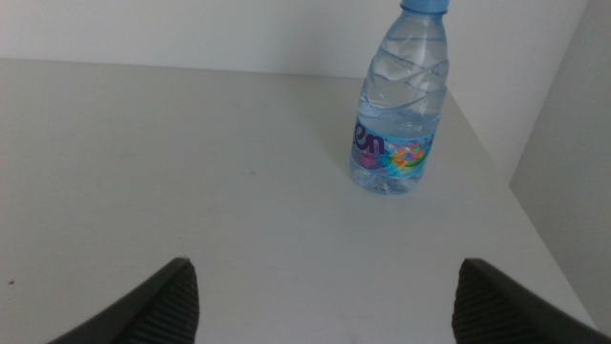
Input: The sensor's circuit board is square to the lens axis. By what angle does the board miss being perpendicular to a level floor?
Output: 37 degrees
